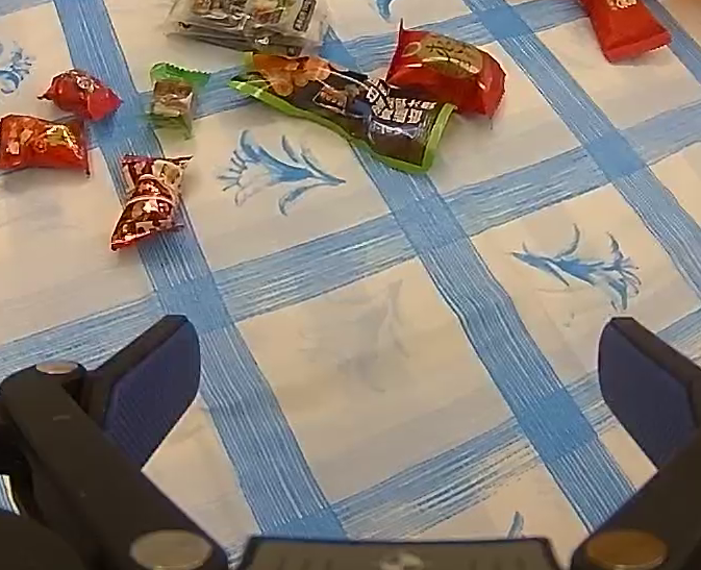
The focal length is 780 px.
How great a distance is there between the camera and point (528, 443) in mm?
318

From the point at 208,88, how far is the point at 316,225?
99 mm

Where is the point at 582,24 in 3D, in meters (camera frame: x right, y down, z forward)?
(0.147, -0.162, 0.457)

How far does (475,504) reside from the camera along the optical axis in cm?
30.3

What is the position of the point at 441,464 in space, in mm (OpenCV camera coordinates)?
(36, 73, 309)

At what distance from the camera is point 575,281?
0.36 meters

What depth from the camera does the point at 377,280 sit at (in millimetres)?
347

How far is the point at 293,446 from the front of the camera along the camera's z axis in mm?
305

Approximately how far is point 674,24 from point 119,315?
1.312ft

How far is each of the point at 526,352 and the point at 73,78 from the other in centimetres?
25.1

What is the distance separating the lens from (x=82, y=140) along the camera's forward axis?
1.159 feet

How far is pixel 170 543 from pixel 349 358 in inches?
10.25

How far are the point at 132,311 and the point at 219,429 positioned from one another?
6.4cm

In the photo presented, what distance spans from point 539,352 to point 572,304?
32mm

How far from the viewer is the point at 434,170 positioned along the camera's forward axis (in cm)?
38.2

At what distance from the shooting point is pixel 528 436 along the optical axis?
31.9 centimetres

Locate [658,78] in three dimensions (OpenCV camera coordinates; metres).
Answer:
(0.192, -0.124, 0.443)

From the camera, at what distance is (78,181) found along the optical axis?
1.154 ft
